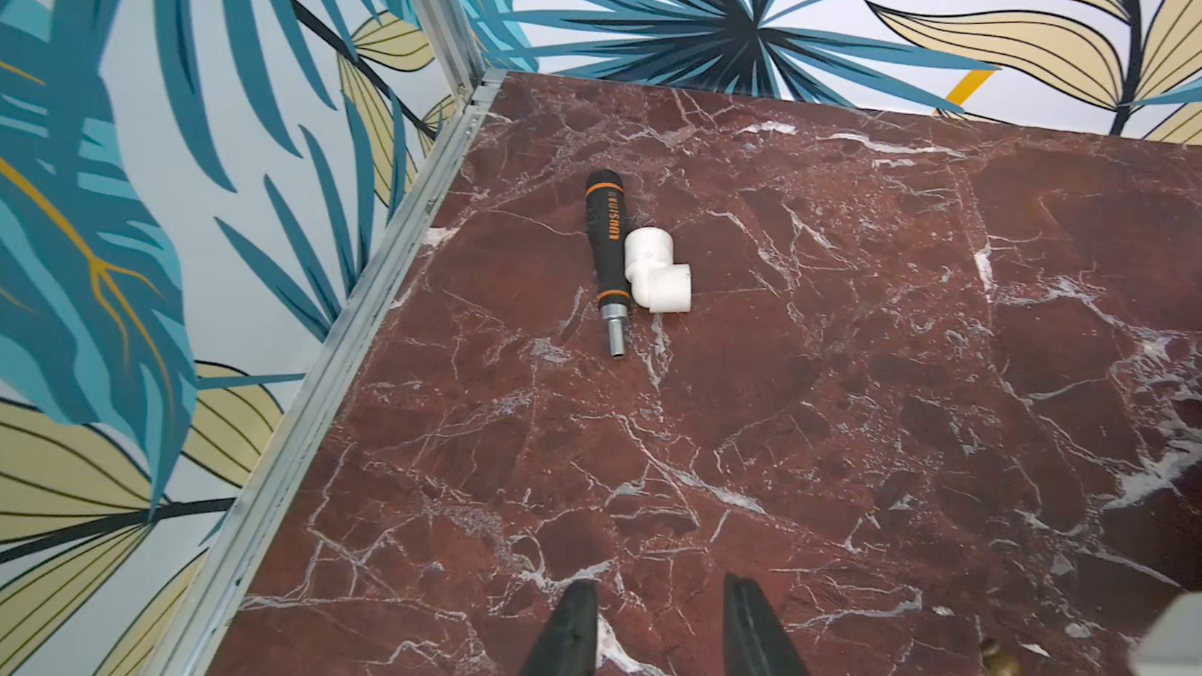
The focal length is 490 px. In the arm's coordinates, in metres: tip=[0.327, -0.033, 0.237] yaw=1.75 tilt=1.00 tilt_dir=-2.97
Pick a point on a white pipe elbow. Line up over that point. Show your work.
White pipe elbow: pixel (662, 283)
Going straight down, the gripper lands at: (655, 616)
Error right in the picture ≈ 0.005 m
Error up in the picture ≈ 0.198 m
Picture right, in the arm's axes = (cos(yaw), sin(yaw)) = (cos(1.75), sin(1.75)) = (-0.178, 0.984)
Picture up, in the arm's axes = (-sin(yaw), cos(yaw)) = (-0.984, -0.178)
Move = error right × picture right + error up × picture up = 0.005 × (-0.178, 0.984) + 0.198 × (-0.984, -0.178) = (-0.196, -0.030) m
Goal = tip + move = (0.327, -0.033) + (-0.196, -0.030) = (0.131, -0.063) m
Distance to move = √((-0.196)² + (-0.030)²) = 0.198 m
Lined up before the move (within 0.02 m)? 0.198 ≥ 0.02, so no
